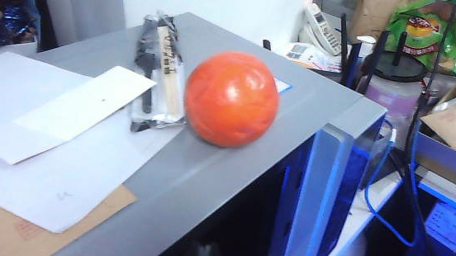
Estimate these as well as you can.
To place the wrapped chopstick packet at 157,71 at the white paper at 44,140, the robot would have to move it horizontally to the left in the image.
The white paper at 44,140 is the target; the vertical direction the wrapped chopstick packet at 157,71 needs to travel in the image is down.
